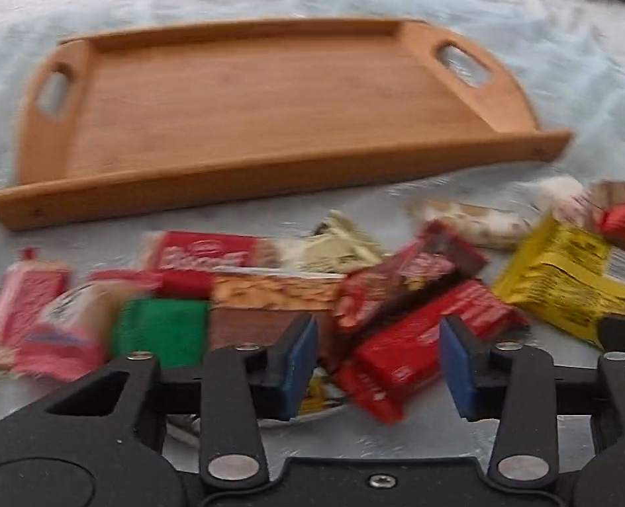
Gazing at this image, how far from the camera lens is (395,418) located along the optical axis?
16.7cm

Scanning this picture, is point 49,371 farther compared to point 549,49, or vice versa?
point 549,49

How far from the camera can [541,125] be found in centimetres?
34.6

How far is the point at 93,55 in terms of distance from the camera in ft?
1.256

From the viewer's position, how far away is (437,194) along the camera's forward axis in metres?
0.270

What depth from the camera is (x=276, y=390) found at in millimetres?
100

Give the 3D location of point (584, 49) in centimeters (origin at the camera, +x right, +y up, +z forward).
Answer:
(34.1, 25.8, 52.0)

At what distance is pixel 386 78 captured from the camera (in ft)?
1.258

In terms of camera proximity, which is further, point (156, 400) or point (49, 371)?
point (49, 371)

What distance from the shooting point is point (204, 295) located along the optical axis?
207 millimetres

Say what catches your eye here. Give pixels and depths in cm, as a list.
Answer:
- red bar (424, 341): 18.3 cm
- green packet (159, 331): 17.8 cm

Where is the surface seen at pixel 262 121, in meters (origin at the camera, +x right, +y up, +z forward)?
(-0.034, 0.086, 0.320)

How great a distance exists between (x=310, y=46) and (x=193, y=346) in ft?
1.086

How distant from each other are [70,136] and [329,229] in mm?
188

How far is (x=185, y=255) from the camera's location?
21.6 centimetres

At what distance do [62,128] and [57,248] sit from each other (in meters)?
0.099

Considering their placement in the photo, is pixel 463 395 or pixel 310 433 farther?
pixel 310 433

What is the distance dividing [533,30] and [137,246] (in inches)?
21.25
